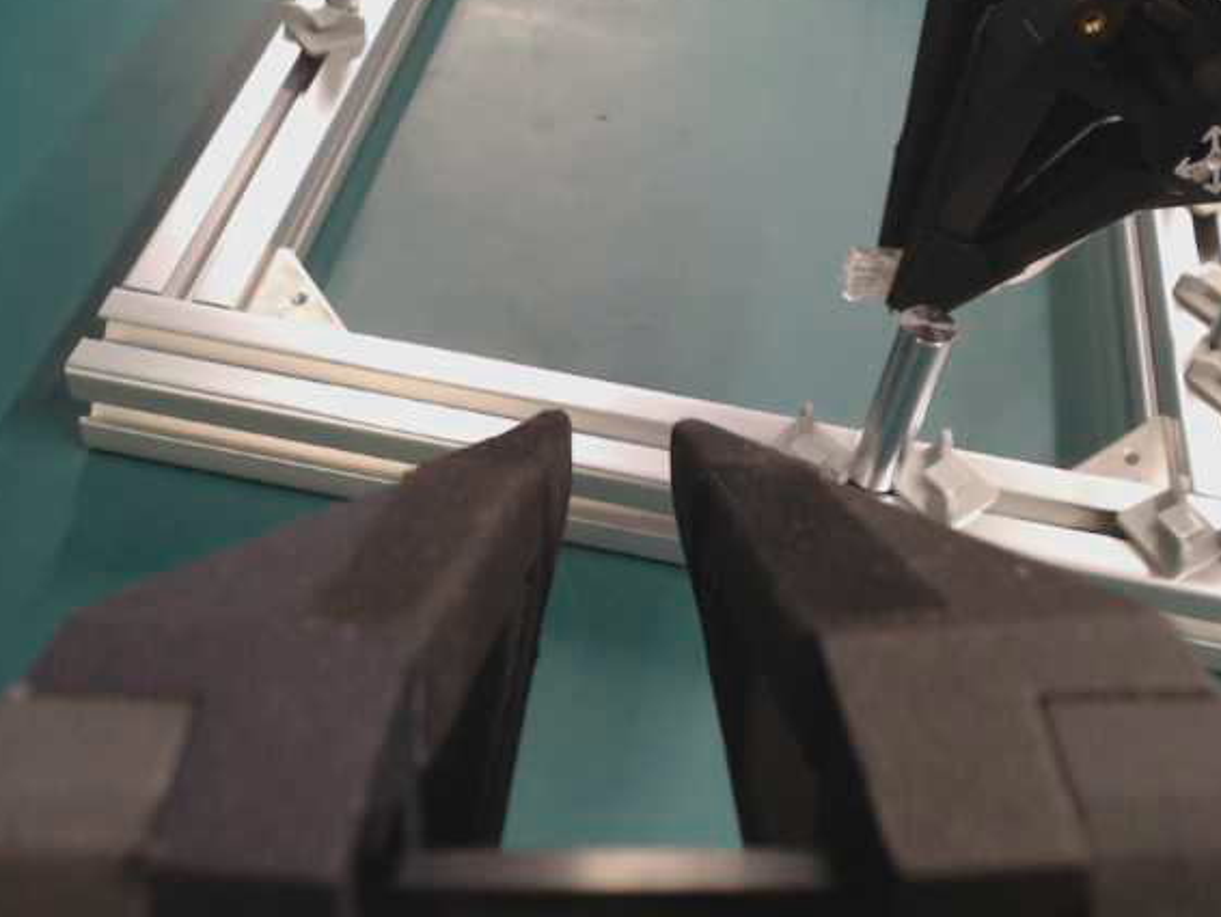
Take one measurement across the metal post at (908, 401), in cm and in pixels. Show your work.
Physical size: about 1.1 cm
Endpoints: (877, 391), (926, 408)
Size in pixels = sqrt((926 - 877)^2 + (408 - 391)^2) = 52 px
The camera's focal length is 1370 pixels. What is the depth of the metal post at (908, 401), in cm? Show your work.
Distance = focal length * physical size / size in pixels = 1370 * 1.1 / 52 = 29.0 cm
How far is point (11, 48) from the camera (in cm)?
46.1
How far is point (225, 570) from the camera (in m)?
0.091
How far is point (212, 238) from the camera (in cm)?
37.7
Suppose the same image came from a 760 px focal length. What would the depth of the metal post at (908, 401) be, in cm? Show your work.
Distance = focal length * physical size / size in pixels = 760 * 1.1 / 52 = 16.1 cm
